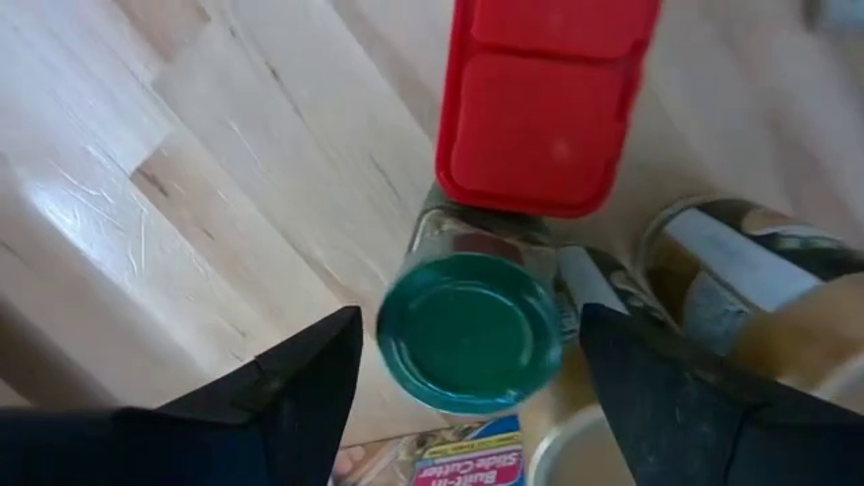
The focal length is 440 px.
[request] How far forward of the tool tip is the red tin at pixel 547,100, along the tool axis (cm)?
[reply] approx. 1.8cm
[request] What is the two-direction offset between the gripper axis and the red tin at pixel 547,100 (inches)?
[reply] 0.7in right; 2.1in up
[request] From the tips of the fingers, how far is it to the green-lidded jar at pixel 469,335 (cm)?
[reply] approx. 1.2cm
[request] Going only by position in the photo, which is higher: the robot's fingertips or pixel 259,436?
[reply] the robot's fingertips
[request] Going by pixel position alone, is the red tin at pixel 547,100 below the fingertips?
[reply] no
